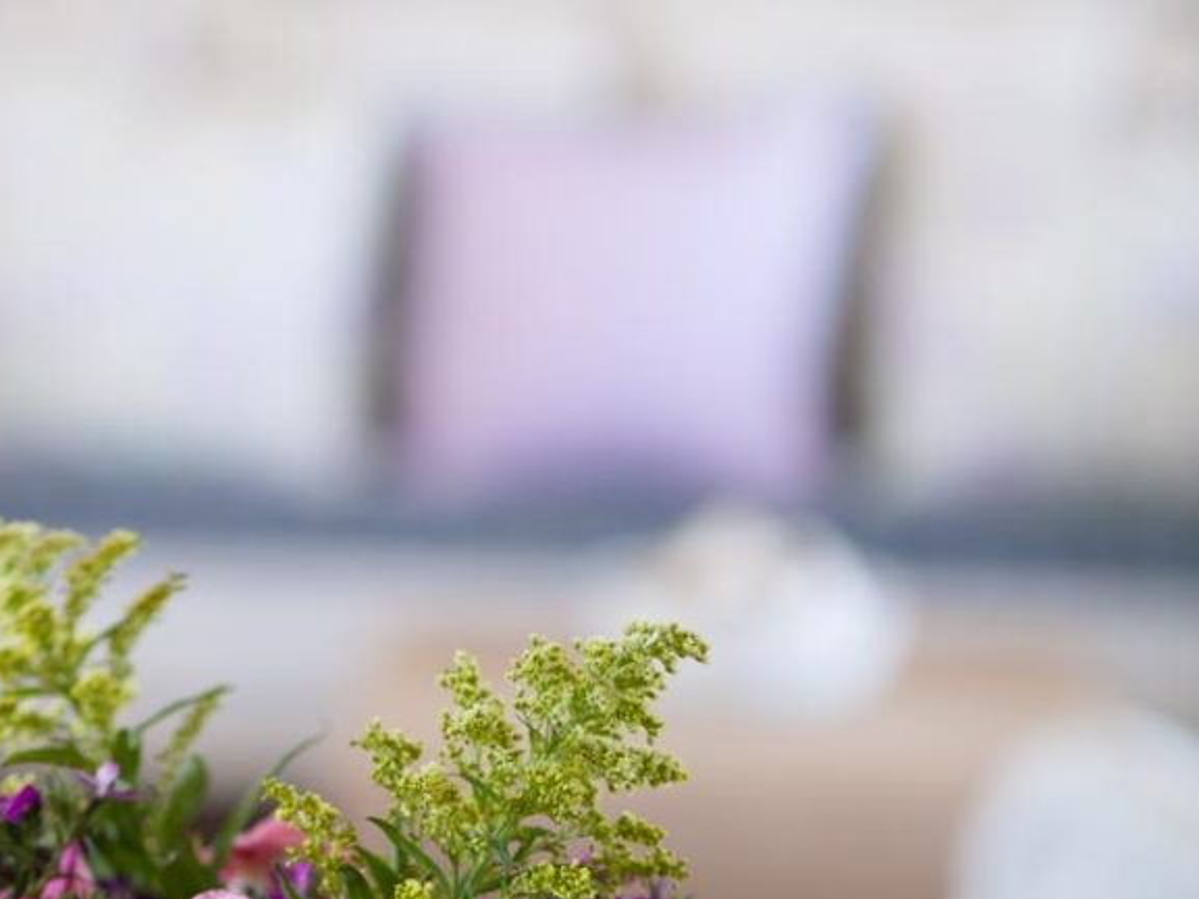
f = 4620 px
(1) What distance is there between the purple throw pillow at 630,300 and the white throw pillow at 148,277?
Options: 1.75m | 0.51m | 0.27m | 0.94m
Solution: 0.51m
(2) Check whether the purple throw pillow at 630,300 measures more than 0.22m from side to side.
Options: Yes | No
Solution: Yes
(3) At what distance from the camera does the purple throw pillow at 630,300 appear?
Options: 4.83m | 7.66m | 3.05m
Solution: 4.83m
